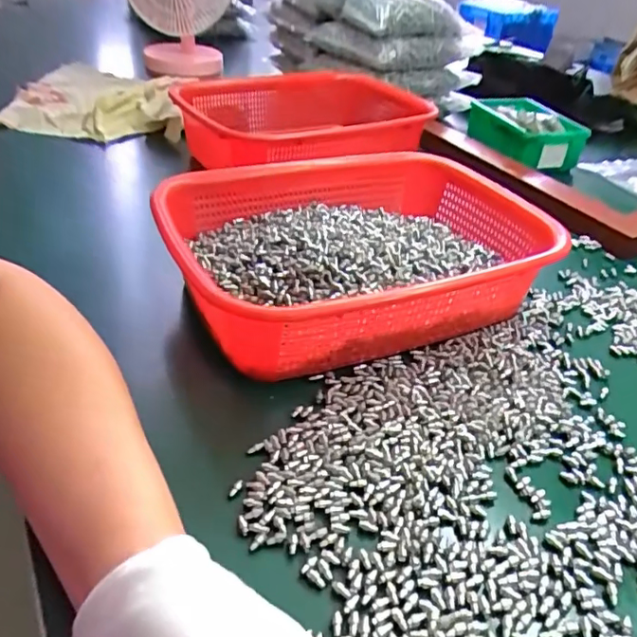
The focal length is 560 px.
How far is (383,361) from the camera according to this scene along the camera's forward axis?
0.386 metres

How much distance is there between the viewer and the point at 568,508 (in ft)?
0.995

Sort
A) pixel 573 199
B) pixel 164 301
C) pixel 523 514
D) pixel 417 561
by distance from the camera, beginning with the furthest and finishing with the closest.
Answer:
1. pixel 164 301
2. pixel 573 199
3. pixel 523 514
4. pixel 417 561

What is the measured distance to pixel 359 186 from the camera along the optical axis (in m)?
0.531

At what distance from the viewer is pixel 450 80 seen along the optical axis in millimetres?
888

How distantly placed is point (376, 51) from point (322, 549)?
0.686 m

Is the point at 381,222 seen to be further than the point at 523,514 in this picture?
Yes

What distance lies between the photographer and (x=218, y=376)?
39.2 cm

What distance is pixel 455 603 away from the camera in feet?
0.834

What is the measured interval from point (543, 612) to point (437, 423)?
117 millimetres

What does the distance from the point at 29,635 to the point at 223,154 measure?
46.7 centimetres

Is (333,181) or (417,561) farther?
(333,181)

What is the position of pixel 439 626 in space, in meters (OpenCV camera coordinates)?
(0.053, 0.136, 0.245)

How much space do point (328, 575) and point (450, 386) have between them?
15.8cm

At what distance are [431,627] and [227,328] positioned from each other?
0.184 m

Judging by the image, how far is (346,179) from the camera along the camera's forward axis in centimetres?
51.7

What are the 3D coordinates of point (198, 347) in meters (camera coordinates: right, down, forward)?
(-0.090, 0.022, 0.418)

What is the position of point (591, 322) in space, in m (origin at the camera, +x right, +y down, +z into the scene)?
(0.222, 0.003, 0.453)

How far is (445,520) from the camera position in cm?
29.1

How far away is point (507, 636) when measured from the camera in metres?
0.246

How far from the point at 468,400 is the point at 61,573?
25.0cm

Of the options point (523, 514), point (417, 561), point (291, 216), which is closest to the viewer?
point (417, 561)

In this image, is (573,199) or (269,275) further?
(573,199)
